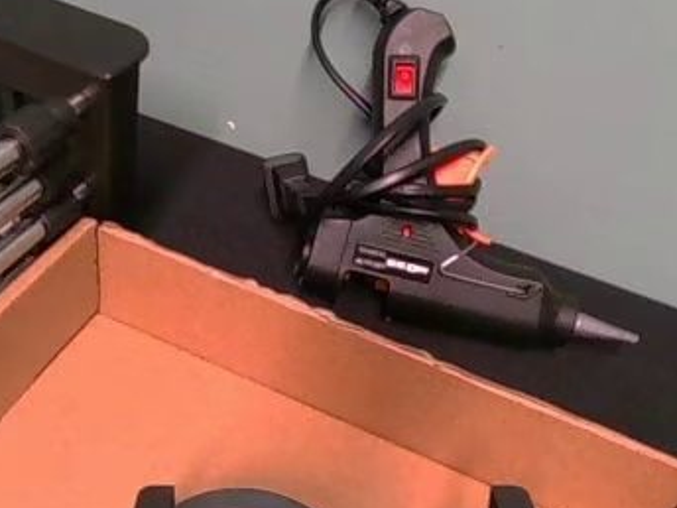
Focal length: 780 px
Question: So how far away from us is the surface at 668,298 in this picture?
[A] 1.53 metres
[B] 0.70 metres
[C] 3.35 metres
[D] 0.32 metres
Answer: D

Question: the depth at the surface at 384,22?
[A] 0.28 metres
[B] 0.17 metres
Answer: A

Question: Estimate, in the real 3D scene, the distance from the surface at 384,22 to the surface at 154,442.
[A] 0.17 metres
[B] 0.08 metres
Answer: A

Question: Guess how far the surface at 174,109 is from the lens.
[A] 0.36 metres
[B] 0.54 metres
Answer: A

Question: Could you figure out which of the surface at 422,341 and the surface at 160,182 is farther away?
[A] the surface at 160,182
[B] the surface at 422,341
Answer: A

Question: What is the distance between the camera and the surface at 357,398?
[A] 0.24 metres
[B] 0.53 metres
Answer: A

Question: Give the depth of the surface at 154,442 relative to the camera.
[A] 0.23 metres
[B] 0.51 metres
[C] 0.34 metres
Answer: A

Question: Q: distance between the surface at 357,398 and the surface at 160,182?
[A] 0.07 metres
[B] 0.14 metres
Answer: B

